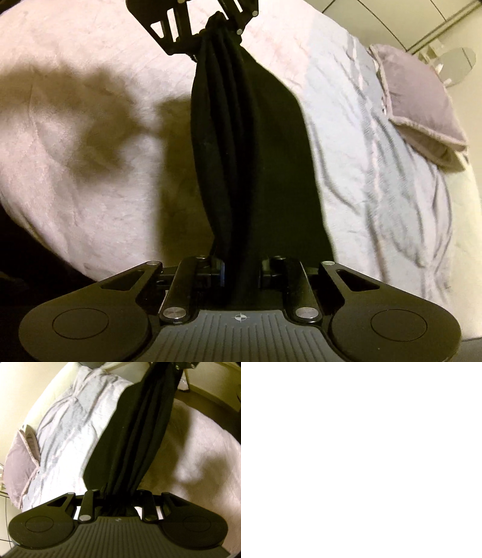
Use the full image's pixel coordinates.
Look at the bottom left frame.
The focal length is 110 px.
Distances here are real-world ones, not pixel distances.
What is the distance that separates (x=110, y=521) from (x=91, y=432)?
0.405m

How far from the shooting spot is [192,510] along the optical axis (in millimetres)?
60

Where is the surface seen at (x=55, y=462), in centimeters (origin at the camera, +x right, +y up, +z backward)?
(-35.2, -1.4, -53.2)

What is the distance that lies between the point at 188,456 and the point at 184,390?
1.027 m

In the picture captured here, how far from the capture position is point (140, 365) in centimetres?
71.2

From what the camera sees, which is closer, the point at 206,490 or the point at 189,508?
the point at 189,508

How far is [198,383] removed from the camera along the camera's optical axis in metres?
0.641

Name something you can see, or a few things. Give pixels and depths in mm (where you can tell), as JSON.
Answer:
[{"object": "black garment", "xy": [135, 432]}, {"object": "rumpled grey-white duvet", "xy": [67, 426], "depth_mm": 563}]

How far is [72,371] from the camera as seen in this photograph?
71.5 cm

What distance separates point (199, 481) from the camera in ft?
0.613

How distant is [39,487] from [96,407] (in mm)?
605

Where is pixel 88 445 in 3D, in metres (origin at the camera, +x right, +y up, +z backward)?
(-0.123, 0.057, -0.417)

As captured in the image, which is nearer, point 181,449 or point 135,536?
point 135,536

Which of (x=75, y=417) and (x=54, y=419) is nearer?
(x=75, y=417)

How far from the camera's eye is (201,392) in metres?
0.711

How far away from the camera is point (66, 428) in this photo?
22.11 inches

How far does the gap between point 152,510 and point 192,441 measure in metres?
0.216

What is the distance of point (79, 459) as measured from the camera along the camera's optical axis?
1.389ft
